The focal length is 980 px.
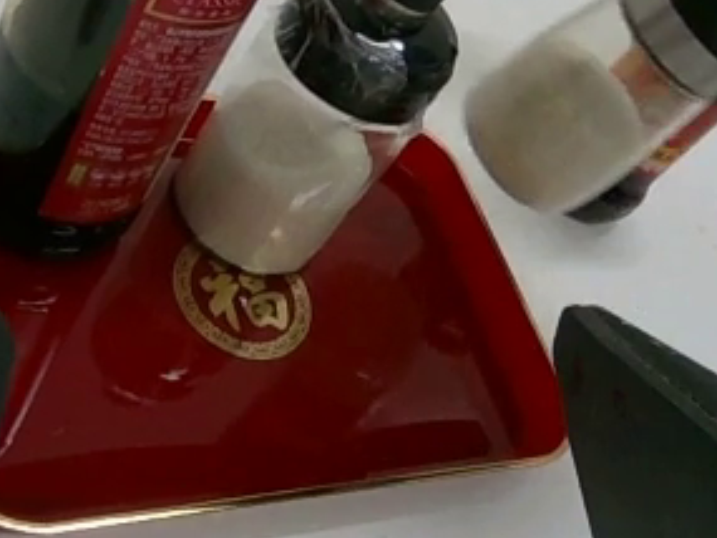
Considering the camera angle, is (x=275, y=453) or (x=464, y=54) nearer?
(x=275, y=453)

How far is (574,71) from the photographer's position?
0.34 meters

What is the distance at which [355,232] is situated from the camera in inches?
16.14

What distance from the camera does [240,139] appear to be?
32.8 cm

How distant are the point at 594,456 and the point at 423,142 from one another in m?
0.32

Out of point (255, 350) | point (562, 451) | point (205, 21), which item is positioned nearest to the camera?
point (205, 21)

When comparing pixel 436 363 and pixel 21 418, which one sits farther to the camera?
pixel 436 363

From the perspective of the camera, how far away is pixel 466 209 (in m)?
0.43

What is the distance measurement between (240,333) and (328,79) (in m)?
0.10

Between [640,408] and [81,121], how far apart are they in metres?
0.20

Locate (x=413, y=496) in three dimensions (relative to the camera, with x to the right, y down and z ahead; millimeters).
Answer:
(19, 80, 351)

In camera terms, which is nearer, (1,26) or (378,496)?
(1,26)

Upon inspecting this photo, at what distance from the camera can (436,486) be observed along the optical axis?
0.36 meters

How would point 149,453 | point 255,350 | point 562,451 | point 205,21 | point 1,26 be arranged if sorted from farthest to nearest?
point 562,451, point 255,350, point 149,453, point 1,26, point 205,21

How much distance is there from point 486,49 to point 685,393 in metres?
0.48

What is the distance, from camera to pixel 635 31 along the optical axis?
0.32 m

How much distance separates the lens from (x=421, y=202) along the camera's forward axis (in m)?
0.44

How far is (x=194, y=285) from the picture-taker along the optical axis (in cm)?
35.1

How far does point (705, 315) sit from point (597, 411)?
41.1 cm

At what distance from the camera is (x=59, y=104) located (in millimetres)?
270

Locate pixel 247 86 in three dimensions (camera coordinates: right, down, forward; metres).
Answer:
(-0.037, -0.061, 0.321)

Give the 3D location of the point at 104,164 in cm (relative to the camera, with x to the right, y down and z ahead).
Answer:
(-7.6, -3.1, 28.7)

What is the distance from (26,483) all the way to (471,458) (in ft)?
0.54
